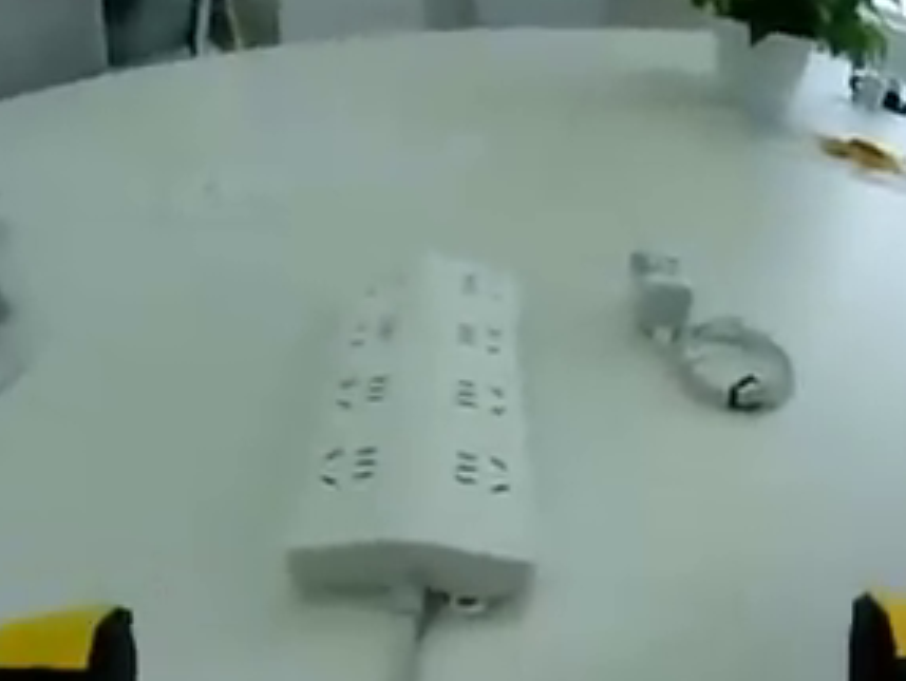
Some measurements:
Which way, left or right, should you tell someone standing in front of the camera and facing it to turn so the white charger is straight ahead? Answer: left
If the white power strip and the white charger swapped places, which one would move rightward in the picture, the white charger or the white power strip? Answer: the white power strip
